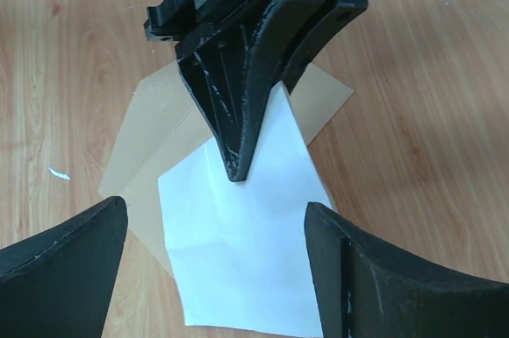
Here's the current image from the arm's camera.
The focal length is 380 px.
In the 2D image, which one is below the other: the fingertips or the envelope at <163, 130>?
The fingertips appear below the envelope at <163, 130> in the 2D image.
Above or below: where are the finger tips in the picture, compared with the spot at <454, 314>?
The finger tips appear above the spot at <454, 314> in the picture.
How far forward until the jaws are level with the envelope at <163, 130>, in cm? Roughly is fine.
Roughly 17 centimeters ahead of the tips.
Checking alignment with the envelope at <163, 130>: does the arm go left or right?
I'm going with left.
